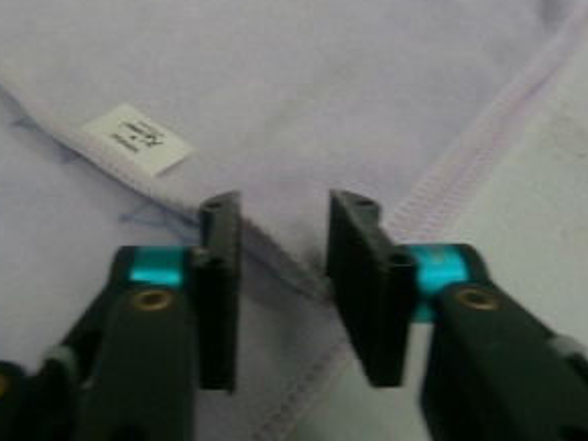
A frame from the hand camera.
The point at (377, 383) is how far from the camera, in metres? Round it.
~0.08 metres.
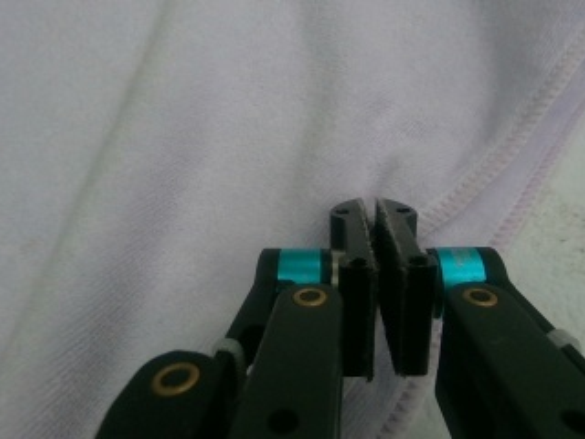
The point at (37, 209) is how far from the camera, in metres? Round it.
~0.13 metres.
